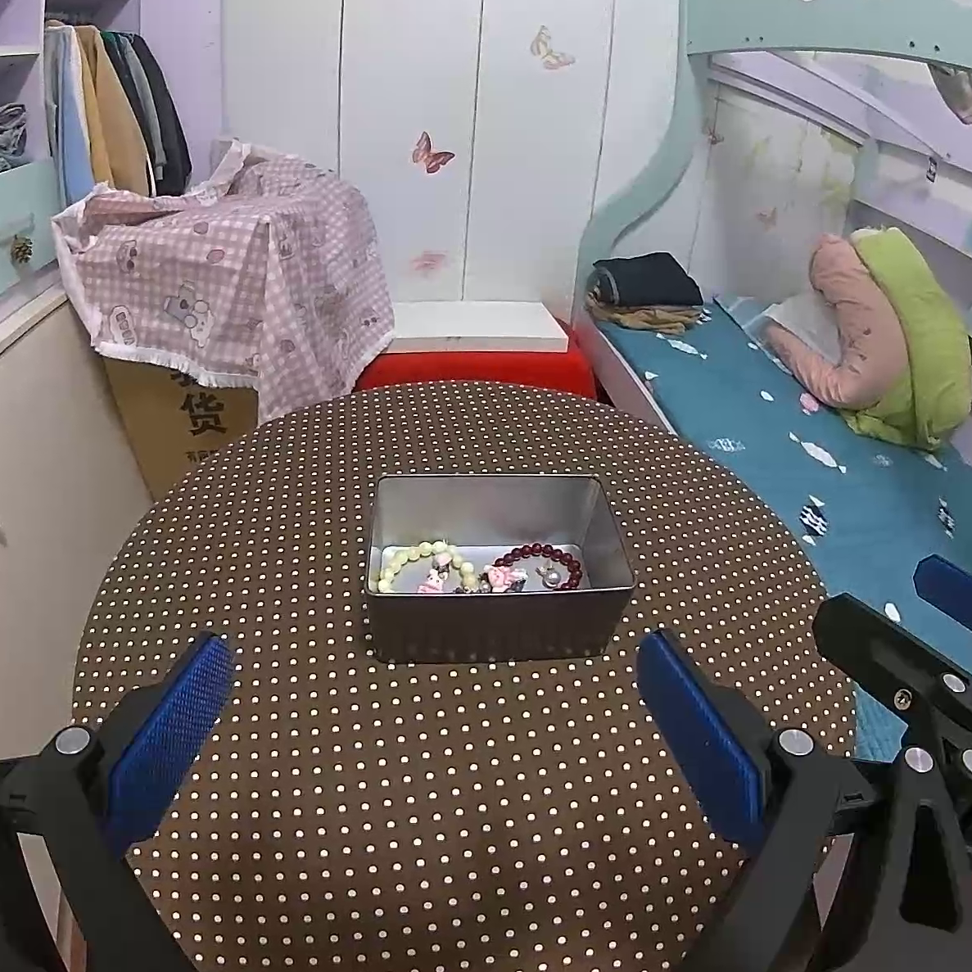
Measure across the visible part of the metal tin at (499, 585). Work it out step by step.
Actual size: about 11.5 cm
Edge pixels: (499, 475), (499, 660)
Size in the image = 660 - 475 = 185 px
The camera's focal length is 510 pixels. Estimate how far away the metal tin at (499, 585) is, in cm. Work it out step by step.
Depth = focal length * actual size / size in the image = 510 * 11.5 / 185 = 31.7 cm
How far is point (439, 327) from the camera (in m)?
1.44
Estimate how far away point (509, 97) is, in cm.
115.6
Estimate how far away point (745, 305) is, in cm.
147.9
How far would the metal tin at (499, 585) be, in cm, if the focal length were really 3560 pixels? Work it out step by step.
Depth = focal length * actual size / size in the image = 3560 * 11.5 / 185 = 221.3 cm
